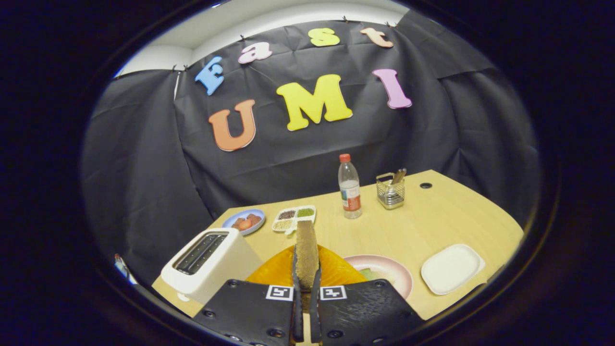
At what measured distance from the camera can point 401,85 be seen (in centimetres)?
66.6

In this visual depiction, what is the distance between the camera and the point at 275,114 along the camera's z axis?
79.0 centimetres

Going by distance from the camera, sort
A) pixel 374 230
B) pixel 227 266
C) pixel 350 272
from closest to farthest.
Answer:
pixel 350 272
pixel 227 266
pixel 374 230

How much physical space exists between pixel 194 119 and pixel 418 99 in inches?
57.57

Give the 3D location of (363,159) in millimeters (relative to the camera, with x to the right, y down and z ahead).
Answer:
(292, -102, 837)

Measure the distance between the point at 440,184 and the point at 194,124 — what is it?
1431mm

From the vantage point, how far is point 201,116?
0.759m

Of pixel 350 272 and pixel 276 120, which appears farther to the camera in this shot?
pixel 276 120

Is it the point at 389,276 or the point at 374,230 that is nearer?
the point at 389,276

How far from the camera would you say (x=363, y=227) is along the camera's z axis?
0.435m

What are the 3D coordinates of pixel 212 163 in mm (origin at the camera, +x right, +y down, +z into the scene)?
(-629, -90, 824)

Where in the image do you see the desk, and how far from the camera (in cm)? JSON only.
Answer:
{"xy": [408, 226], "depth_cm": 36.6}

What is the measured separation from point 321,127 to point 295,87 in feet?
1.035

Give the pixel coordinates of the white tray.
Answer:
[451,268]

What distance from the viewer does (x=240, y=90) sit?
743 mm

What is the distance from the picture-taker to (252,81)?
72.5 cm

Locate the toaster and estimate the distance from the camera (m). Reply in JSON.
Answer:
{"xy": [204, 262], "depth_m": 0.166}

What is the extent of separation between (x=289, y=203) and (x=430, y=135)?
958mm

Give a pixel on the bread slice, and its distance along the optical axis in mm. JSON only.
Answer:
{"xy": [306, 254], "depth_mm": 104}

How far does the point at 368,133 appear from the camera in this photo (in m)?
0.791

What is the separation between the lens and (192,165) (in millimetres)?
799

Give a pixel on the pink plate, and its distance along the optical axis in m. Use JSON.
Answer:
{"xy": [389, 269], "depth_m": 0.226}
